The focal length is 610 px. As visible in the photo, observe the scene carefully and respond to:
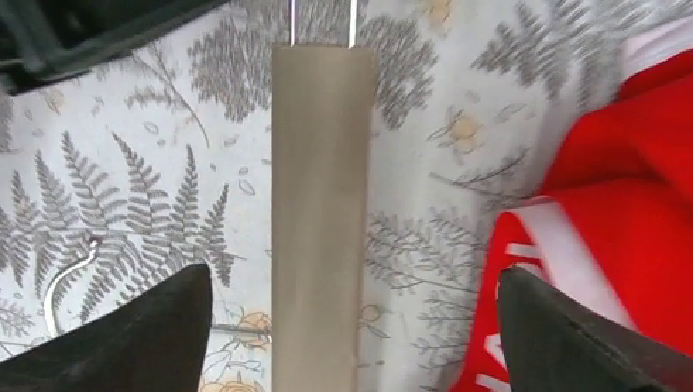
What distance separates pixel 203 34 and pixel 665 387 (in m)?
0.274

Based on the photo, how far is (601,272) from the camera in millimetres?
186

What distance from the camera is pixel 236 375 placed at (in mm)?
297

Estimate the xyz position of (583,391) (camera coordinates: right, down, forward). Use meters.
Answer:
(0.037, 0.030, 0.093)

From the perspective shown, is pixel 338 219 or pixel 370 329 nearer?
pixel 338 219

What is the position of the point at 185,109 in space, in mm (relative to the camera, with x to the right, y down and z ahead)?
(-80, -43, 306)

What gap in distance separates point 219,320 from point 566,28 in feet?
0.686

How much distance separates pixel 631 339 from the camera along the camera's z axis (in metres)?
0.096

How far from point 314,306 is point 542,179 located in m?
0.114

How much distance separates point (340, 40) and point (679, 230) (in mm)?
167

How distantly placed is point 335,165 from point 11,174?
23.6 centimetres

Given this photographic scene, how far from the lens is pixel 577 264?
18.8 cm

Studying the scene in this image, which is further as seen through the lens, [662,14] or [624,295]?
[662,14]

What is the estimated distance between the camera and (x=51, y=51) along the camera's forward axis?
0.461 ft

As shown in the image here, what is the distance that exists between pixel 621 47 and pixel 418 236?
4.64 inches

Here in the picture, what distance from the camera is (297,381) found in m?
0.196

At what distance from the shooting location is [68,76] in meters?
0.158

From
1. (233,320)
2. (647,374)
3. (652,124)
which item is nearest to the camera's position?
(647,374)

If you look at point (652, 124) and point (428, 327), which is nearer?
point (652, 124)

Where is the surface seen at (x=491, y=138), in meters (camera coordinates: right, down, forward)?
(0.064, -0.025, 0.269)

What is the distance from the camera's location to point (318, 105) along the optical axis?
0.557 feet

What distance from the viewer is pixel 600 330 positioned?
99mm

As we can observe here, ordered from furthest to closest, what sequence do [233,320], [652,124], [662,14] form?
[233,320] → [662,14] → [652,124]
